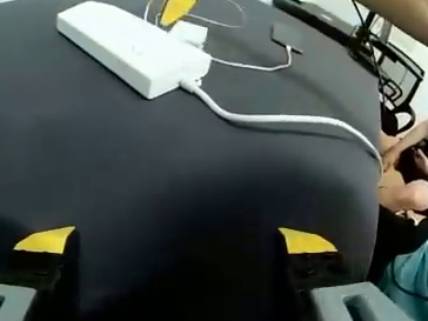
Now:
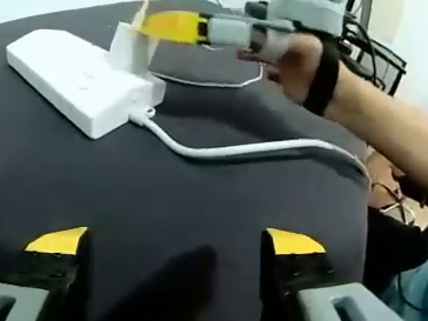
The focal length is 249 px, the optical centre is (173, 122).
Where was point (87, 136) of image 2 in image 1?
[143, 97]
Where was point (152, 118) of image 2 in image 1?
[199, 86]
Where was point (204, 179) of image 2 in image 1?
[243, 142]
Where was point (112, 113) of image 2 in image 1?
[165, 78]
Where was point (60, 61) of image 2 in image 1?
[114, 30]
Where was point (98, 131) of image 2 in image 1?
[153, 92]
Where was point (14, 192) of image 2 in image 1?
[72, 138]
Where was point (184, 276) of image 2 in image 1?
[227, 220]
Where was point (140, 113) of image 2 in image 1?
[190, 81]
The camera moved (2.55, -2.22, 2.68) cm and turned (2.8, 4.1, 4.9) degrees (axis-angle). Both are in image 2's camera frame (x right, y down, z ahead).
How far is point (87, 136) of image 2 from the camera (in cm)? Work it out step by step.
Same point in image 1: (143, 97)
Lens distortion: small
With the camera's turn undone = (143, 97) rotated by (-2.8, -4.1, -4.9) degrees = (123, 112)
Parallax in x = 123 − 87 = 36 px
Pixels from centre = 123 − 173 = -50 px
Depth = (focal length × move right − pixels from centre × move ahead) ÷ parallax = (249 × 2.55 − (-50) × 2.68) ÷ 36 = (634.95 − (-134)) ÷ 36 = 768.95 ÷ 36 = 21.4 cm
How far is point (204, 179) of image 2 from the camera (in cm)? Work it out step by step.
Same point in image 1: (243, 142)
Lens distortion: small
With the camera's turn undone = (243, 142) rotated by (-2.8, -4.1, -4.9) degrees = (226, 149)
Parallax in y = 149 − 179 = -30 px
Pixels from centre = 149 − 122 = 27 px
Depth = (focal length × move down − pixels from centre × move ahead) ÷ parallax = (249 × (-2.22) − 27 × 2.68) ÷ (-30) = (-552.78 − 72.36) ÷ (-30) = -625.14 ÷ (-30) = 20.8 cm
